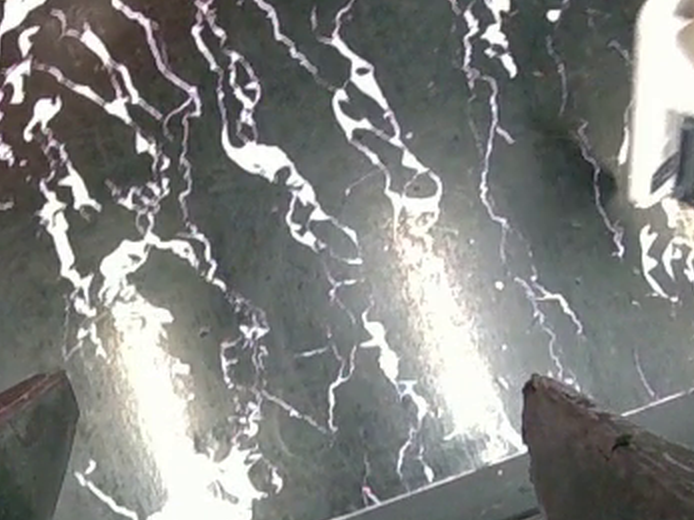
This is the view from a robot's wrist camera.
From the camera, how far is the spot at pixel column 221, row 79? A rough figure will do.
37 centimetres or so.

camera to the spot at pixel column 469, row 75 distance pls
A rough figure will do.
Roughly 38 centimetres.

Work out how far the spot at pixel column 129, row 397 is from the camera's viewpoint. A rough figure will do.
The depth is 36 centimetres.

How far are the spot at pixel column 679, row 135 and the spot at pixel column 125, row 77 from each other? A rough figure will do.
It comes to 24 centimetres.

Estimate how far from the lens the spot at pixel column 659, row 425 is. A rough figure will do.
Maybe 40 centimetres.

